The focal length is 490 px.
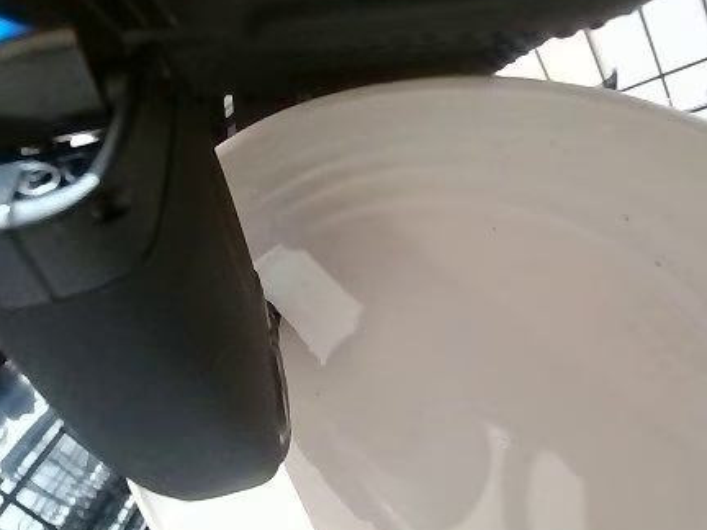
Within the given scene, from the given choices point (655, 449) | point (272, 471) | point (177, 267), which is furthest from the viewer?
point (655, 449)

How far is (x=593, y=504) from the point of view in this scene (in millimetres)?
143

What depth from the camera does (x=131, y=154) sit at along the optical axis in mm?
52

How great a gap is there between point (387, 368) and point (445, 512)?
1.93 inches

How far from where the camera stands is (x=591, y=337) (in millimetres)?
132

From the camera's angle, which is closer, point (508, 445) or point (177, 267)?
point (177, 267)

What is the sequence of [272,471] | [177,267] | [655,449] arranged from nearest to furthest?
[177,267] → [272,471] → [655,449]

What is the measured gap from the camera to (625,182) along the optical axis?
10.6 centimetres

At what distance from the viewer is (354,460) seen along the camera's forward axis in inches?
5.82

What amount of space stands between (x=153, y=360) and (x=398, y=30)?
5.4 centimetres

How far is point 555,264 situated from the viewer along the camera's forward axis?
0.126m

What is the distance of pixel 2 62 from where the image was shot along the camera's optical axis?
0.165 feet

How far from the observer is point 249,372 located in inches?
3.19

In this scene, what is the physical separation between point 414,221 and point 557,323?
4.4 centimetres

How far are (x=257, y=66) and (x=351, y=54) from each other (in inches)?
0.55

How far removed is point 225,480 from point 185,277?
4.8cm

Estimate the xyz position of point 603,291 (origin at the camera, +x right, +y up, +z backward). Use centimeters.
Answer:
(5.8, -0.7, -12.6)

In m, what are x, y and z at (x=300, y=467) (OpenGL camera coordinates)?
(-0.016, -0.060, -0.145)

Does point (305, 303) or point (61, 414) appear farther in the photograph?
point (305, 303)

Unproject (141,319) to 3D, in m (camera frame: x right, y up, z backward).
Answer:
(-0.027, -0.007, -0.060)

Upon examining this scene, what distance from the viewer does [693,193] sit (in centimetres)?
10.2

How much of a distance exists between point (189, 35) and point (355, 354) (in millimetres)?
100
